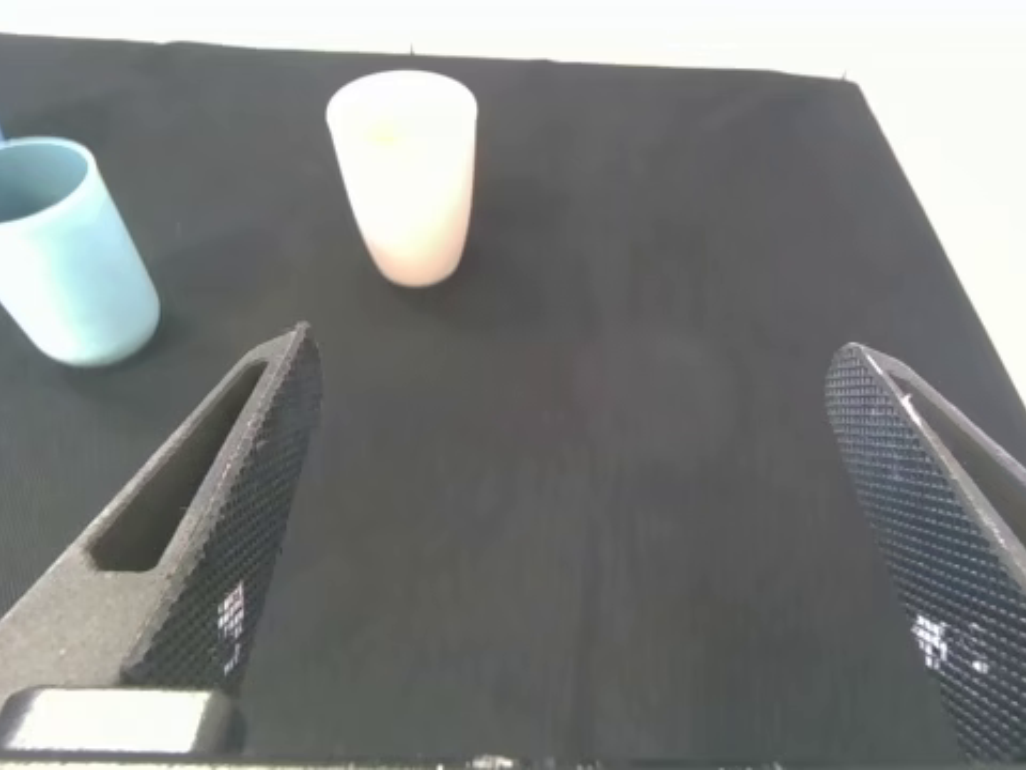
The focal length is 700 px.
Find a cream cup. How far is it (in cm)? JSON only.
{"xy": [405, 176], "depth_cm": 35.5}
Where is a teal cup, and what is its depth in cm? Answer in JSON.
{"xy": [48, 244], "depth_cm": 31.6}
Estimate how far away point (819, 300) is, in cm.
43.9
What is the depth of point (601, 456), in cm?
36.1
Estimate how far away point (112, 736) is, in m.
0.061
